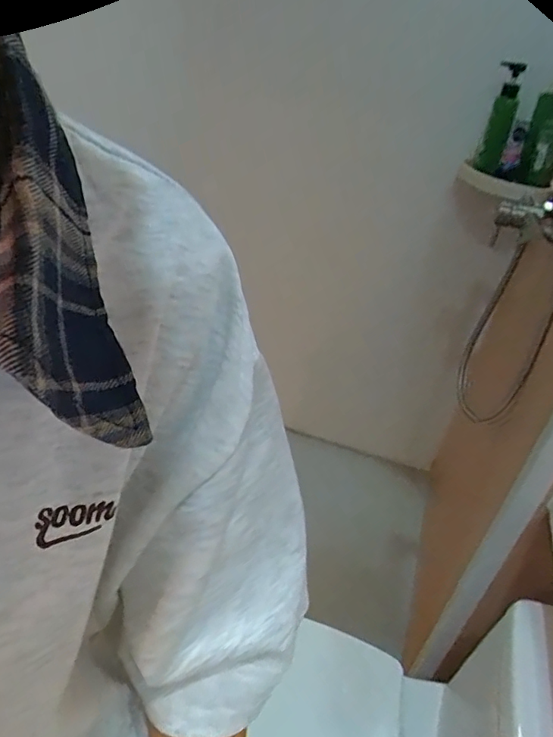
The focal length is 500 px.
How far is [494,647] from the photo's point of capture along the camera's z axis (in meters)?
0.74

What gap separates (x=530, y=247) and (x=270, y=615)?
0.90m

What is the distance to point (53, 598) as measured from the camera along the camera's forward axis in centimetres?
20.2

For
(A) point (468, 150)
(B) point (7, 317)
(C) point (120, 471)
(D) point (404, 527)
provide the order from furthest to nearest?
(D) point (404, 527) > (A) point (468, 150) > (C) point (120, 471) > (B) point (7, 317)

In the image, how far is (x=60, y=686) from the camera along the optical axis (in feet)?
0.72

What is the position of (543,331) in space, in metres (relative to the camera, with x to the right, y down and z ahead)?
(0.511, -0.072, 0.954)

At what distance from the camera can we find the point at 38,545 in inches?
7.64

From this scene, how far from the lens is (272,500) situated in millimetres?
312

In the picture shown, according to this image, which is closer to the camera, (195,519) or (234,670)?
(195,519)

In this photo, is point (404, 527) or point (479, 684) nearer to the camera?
point (479, 684)

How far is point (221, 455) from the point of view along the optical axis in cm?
24.5

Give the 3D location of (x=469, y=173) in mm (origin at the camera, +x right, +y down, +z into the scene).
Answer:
(470, -476, 1216)

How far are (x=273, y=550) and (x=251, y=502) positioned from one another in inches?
1.66

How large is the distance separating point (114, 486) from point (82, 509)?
0.01 m

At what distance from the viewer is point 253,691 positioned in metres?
0.31

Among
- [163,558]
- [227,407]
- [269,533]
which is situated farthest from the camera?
[269,533]

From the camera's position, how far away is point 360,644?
86.9 centimetres

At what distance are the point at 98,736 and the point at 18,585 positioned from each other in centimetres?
20.7

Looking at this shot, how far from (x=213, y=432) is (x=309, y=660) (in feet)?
2.56

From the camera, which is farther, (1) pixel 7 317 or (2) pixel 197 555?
(2) pixel 197 555

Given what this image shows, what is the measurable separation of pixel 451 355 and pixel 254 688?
1094 millimetres

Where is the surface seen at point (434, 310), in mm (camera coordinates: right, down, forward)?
(449, -165, 1417)

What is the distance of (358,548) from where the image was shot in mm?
1561
